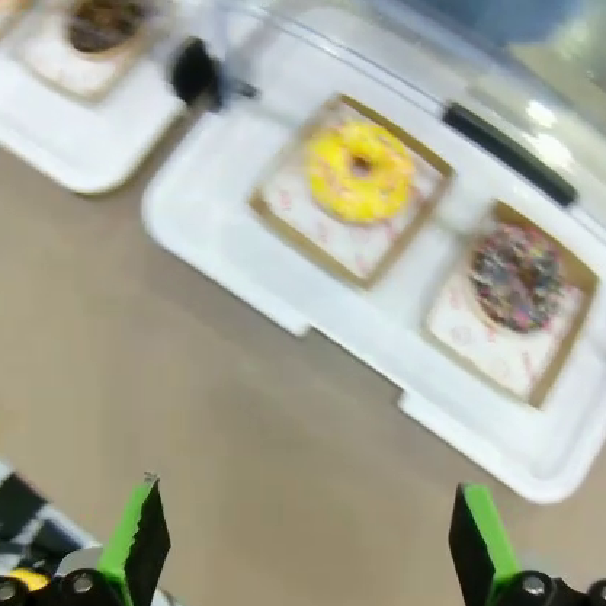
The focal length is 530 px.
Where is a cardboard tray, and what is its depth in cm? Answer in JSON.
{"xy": [307, 246], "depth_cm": 44.8}
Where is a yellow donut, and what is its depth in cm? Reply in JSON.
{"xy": [359, 166], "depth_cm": 43.4}
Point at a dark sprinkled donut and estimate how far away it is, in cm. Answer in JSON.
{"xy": [518, 271], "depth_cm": 41.8}
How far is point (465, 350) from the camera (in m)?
0.448
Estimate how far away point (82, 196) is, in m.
0.463
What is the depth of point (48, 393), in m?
0.453
